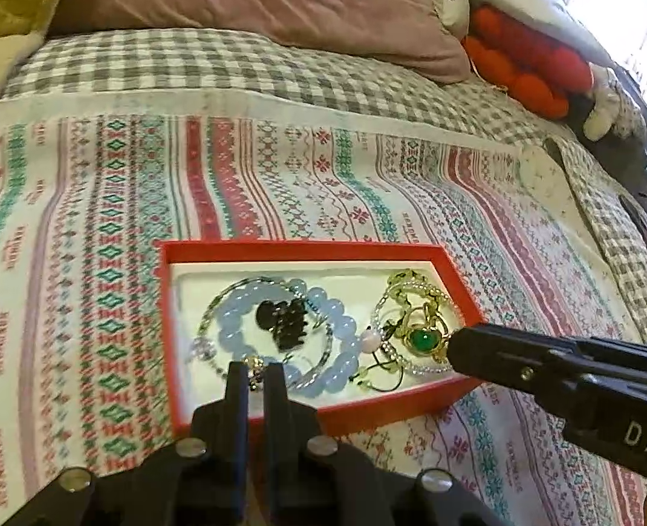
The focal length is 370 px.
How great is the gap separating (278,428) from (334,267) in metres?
0.136

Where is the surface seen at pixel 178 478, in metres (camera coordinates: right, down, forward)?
(-0.027, 0.043, 0.060)

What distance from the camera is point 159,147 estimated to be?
0.281 metres

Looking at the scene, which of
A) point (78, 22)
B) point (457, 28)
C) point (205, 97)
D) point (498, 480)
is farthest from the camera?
point (457, 28)

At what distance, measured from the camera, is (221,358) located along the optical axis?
15.4cm

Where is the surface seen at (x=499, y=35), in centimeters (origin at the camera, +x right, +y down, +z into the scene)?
(48.6, -58.3, 75.9)

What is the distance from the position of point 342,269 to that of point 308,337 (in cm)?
5.2

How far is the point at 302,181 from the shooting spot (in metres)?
0.332

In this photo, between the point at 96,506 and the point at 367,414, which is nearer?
the point at 96,506

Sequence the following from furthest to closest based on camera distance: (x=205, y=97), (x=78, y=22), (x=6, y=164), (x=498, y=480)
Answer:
(x=78, y=22) → (x=205, y=97) → (x=6, y=164) → (x=498, y=480)

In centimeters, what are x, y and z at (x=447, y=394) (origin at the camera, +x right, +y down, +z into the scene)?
(7.0, 6.9, 18.6)

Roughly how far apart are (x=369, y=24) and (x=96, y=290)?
0.629 meters

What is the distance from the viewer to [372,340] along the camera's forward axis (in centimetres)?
18.8

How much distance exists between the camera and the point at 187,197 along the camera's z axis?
265 mm

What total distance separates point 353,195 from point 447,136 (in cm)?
21.2

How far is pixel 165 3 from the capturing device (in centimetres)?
40.1

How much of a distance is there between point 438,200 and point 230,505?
0.350m

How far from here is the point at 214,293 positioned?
0.569 ft

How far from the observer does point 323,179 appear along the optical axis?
0.346m

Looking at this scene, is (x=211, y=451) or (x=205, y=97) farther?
(x=205, y=97)

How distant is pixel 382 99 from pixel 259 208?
0.263 m

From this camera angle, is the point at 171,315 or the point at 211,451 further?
the point at 171,315

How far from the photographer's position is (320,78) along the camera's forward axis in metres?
0.404
